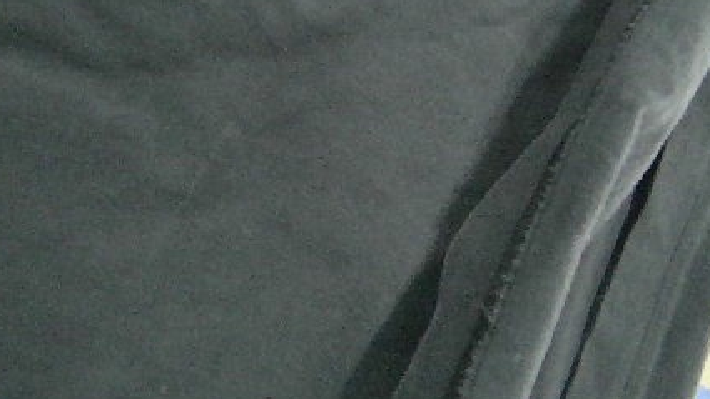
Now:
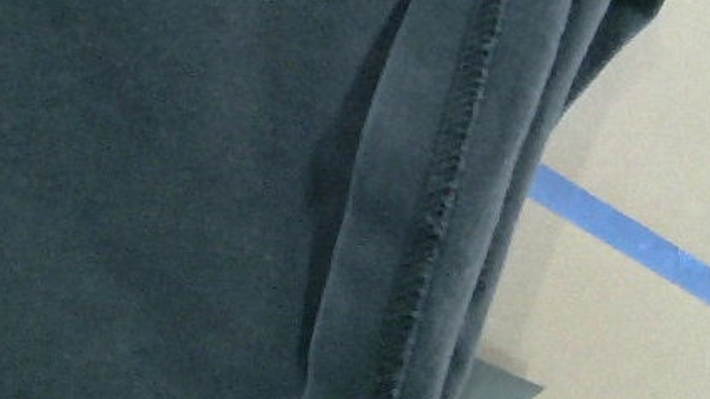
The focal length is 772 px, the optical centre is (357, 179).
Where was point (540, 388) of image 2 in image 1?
out of view
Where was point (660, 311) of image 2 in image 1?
out of view
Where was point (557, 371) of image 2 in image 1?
out of view
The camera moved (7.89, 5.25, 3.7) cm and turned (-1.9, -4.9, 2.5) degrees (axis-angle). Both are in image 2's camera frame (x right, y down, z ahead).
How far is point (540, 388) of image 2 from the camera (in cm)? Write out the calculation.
In image 1: out of view, so can't triangulate
Depth ≈ 19.7 cm
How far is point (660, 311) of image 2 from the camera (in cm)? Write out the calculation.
In image 1: out of view, so can't triangulate
Depth ≈ 21.8 cm
